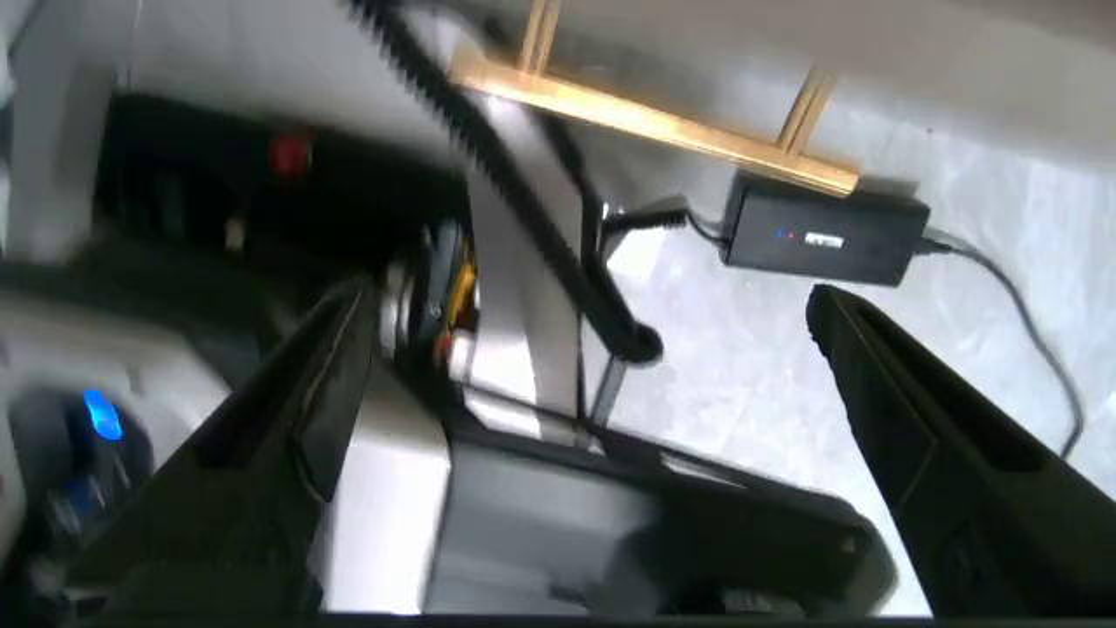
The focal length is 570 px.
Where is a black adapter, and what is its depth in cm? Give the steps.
Pixel: (822, 231)
Edge pixels: (725, 218), (922, 246)
Size in pixels = √((922 - 725)² + (246 - 218)²) = 199 px
Physical size ≈ 24.5 cm
Distance = focal length · physical size / size in pixels = 570 · 24.5 / 199 = 70.2 cm
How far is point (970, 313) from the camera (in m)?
0.762
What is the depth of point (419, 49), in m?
0.368
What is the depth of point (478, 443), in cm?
25.5
